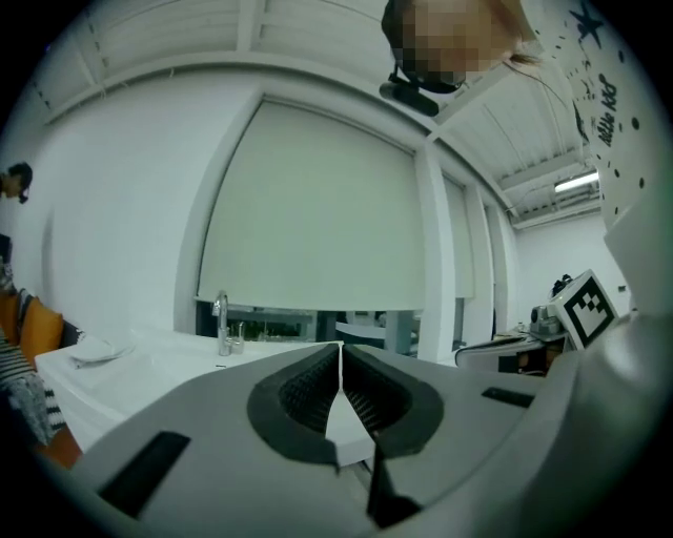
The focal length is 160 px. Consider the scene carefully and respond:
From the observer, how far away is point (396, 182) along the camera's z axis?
1243mm

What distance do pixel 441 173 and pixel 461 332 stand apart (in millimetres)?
1935

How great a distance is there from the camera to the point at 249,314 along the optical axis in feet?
4.205

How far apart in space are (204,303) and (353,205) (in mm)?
1137

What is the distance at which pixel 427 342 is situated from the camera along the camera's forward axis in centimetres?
111.0

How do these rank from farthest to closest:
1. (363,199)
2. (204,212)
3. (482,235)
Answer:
1. (482,235)
2. (363,199)
3. (204,212)

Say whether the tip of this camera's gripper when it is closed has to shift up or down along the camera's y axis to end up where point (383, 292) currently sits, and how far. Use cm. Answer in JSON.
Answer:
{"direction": "down", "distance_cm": 11.5}

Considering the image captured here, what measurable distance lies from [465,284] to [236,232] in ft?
7.126

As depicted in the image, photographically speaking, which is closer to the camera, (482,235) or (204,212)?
(204,212)

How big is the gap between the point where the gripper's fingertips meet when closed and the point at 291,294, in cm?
79.6

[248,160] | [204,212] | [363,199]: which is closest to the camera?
[204,212]

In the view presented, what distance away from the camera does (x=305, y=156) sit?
962 mm

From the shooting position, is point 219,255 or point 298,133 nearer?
point 219,255

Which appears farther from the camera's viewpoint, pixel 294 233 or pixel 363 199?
pixel 363 199

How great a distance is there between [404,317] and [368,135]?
180.8 cm

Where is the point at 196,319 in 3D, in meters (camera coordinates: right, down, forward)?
(-0.783, 0.287, 0.689)

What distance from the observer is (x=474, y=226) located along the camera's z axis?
5.440 ft

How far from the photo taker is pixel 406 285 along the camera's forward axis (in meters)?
1.153

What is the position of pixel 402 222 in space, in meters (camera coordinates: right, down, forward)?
(0.524, -0.374, 1.205)

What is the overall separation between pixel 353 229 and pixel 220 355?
3.230 feet

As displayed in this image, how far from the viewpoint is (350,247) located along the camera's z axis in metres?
1.013

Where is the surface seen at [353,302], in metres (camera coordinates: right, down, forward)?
(0.104, 0.213, 0.984)

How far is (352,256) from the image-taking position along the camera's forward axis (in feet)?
3.320

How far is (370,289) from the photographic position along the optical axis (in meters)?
1.037

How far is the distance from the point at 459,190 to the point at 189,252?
111.22 inches

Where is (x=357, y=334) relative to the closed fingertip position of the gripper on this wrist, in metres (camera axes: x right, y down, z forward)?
(0.209, 0.679, 1.559)

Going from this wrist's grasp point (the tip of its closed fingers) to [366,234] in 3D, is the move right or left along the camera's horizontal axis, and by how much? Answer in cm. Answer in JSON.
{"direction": "right", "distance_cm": 19.2}
